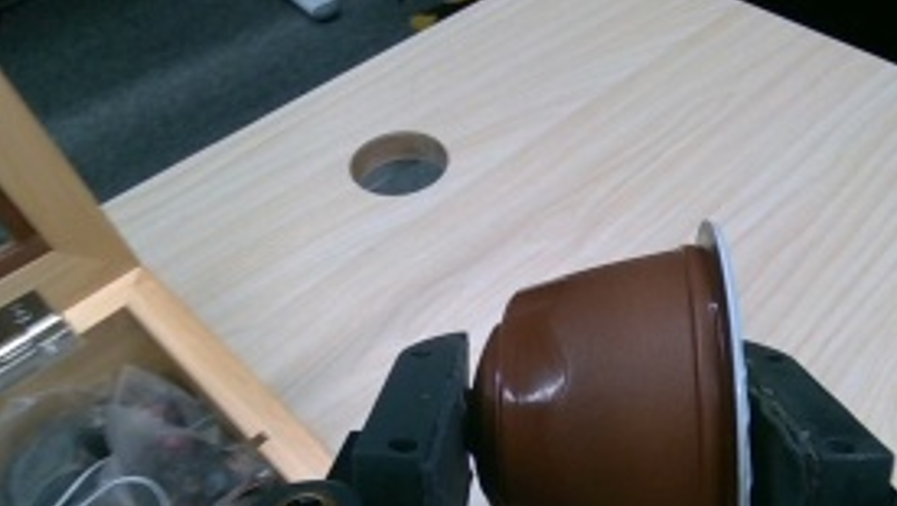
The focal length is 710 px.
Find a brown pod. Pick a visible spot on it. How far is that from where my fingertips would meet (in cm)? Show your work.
Where the fingertips would meet: pixel (592, 406), depth: about 11.4 cm
Brown pod: pixel (605, 403), depth: about 8.4 cm
Ahead = object depth - fingertip depth = 8.4 - 11.4 = -3.0 cm
Right of the fingertips: about -0.1 cm
Down from the fingertips: about -0.2 cm
Straight-line distance = sqrt(ahead^2 + right^2 + down^2) = sqrt((-3.0)^2 + (-0.1)^2 + (-0.2)^2) = 3.0 cm
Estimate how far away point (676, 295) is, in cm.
8.8
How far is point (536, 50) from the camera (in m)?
0.42
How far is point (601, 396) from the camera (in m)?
0.08
